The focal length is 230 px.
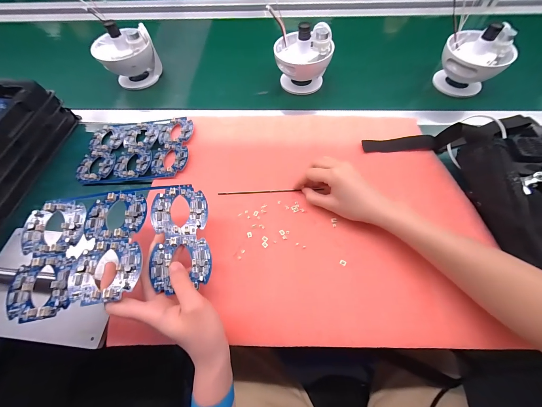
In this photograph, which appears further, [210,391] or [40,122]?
[40,122]

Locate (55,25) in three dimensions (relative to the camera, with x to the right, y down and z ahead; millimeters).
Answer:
(-1234, -1021, 1316)

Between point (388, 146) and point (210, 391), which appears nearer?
point (210, 391)

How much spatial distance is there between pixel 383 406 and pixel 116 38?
882mm

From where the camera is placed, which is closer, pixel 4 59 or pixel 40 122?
pixel 40 122

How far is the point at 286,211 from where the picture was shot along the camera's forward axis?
35.3 cm

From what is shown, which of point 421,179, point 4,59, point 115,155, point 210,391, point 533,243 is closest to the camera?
point 210,391

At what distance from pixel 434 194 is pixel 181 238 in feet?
1.24

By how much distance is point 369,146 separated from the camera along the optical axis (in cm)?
40.5

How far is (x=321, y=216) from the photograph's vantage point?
0.35 metres

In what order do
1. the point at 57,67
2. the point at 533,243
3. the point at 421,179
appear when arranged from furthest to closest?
the point at 57,67, the point at 421,179, the point at 533,243

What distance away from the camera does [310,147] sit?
1.389 feet

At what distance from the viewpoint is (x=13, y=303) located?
231 mm

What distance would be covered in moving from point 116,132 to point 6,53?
1.40 meters

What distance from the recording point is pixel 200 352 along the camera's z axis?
0.755 feet

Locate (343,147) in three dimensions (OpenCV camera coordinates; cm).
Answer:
(13.0, -10.2, 41.3)

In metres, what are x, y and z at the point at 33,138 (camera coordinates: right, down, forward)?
(-0.418, -0.114, 0.402)

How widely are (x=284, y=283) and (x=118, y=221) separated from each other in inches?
8.60

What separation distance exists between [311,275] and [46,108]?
1.785ft

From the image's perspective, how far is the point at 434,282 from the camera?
11.27 inches

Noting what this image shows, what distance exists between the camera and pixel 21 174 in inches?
15.44

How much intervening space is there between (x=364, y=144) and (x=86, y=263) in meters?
0.43

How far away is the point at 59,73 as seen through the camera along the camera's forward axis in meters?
1.43
